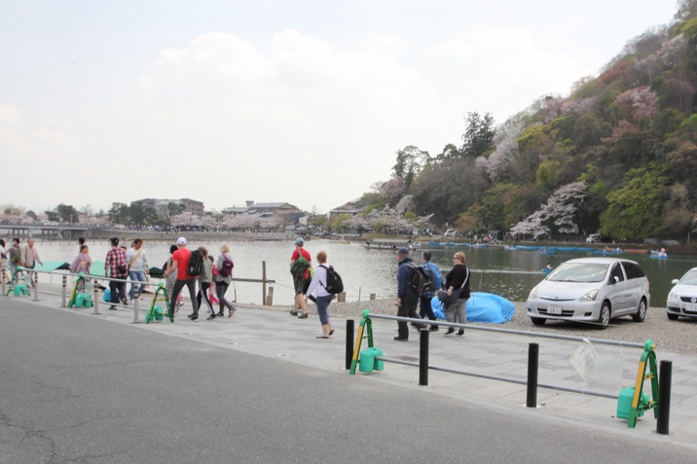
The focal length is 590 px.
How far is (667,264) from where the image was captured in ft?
166

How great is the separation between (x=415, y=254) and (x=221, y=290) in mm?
51144

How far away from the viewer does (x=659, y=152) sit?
68.0 m

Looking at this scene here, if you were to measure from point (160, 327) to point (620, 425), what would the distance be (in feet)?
32.1

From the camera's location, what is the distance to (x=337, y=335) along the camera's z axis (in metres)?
12.1

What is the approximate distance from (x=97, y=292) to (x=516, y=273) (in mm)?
33289

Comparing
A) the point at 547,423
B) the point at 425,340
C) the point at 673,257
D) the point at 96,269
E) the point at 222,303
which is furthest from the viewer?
the point at 673,257

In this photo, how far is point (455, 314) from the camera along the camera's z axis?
12146 millimetres

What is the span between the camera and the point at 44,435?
5.25m

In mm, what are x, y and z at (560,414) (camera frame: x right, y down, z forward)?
(2285, 1977, 6146)

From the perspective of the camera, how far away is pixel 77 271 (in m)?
17.8

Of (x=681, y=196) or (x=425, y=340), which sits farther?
(x=681, y=196)

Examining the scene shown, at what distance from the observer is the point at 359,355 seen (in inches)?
328

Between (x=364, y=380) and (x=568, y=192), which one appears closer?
(x=364, y=380)

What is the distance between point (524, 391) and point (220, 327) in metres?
7.73

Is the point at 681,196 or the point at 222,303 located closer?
the point at 222,303

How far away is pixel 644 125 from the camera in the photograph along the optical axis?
7541cm

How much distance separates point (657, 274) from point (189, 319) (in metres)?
37.4

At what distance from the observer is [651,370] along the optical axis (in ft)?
18.8

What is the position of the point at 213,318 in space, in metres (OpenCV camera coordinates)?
(-3.30, 2.14, 14.60)

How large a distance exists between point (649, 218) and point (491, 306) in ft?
196

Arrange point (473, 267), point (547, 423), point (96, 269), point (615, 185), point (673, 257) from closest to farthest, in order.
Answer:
point (547, 423) < point (96, 269) < point (473, 267) < point (673, 257) < point (615, 185)

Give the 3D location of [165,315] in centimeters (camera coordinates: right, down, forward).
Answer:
(-428, 198, 1406)
